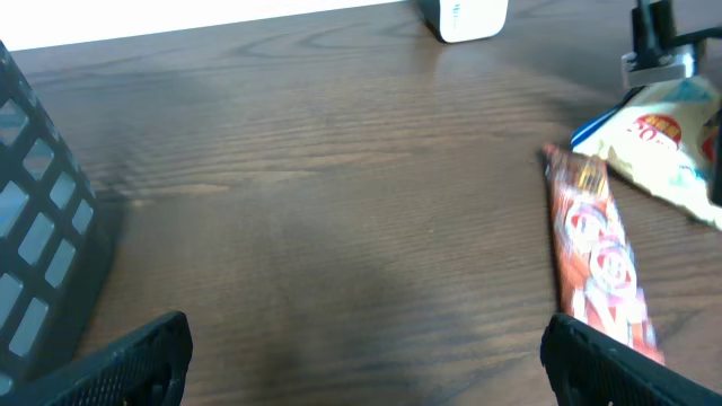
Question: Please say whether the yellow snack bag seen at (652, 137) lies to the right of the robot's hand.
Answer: yep

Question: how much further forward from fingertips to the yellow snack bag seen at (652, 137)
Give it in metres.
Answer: 0.201 metres

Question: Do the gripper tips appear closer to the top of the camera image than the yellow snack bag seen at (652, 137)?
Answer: nope

